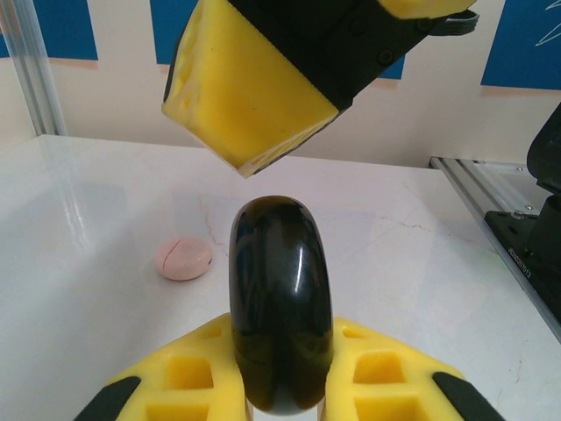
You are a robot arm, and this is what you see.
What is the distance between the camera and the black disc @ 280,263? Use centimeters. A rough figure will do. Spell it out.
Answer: Six centimetres
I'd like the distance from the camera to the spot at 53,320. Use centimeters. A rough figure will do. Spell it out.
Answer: Twenty-five centimetres
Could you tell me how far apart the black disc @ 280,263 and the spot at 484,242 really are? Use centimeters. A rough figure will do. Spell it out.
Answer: Thirty-eight centimetres
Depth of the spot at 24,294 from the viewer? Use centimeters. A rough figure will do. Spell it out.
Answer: Twenty-seven centimetres
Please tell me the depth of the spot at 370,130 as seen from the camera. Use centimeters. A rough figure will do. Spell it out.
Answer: Sixty-one centimetres
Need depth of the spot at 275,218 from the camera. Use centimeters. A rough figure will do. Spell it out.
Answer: Seven centimetres
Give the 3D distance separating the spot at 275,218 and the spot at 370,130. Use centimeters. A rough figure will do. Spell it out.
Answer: Fifty-eight centimetres
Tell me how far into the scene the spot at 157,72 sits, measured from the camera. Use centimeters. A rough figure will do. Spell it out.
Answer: Sixty-two centimetres
